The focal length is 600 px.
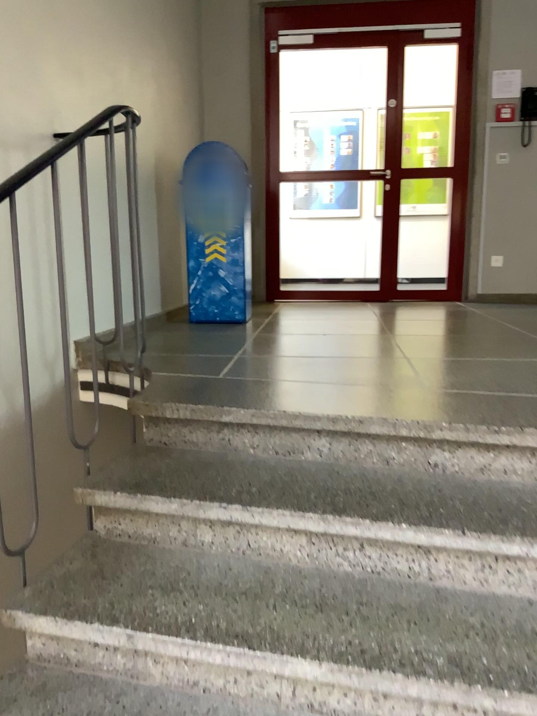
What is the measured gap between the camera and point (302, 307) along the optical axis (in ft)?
14.0

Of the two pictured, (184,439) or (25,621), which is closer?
(25,621)

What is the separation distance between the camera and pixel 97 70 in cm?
278

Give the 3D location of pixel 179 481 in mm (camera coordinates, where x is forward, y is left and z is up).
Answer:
(1649, 243, -360)

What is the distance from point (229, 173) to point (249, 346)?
52.7 inches

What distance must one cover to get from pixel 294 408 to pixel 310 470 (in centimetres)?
19

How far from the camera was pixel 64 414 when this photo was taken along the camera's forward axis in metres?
2.12

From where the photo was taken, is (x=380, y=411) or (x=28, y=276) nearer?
(x=28, y=276)

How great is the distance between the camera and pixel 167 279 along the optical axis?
3.77 metres

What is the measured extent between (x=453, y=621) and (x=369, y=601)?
0.60 feet

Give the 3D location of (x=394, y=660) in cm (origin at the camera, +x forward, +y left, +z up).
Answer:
(117, -25, -61)

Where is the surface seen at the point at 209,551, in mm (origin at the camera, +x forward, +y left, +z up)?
(1577, 152, -529)

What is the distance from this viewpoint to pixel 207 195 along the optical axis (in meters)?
3.62

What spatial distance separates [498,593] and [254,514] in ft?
1.94

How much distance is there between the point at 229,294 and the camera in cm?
369

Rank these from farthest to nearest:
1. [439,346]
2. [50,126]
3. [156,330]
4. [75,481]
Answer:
[156,330] > [439,346] > [75,481] > [50,126]

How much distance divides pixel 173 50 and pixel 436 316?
252cm

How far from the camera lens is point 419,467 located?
5.43ft

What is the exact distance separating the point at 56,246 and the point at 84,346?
1.21 m

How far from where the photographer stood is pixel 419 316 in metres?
3.74

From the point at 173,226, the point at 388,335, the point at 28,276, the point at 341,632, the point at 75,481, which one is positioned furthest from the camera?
the point at 173,226

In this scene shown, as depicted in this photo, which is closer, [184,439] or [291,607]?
[291,607]

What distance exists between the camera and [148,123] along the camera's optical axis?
3543 mm
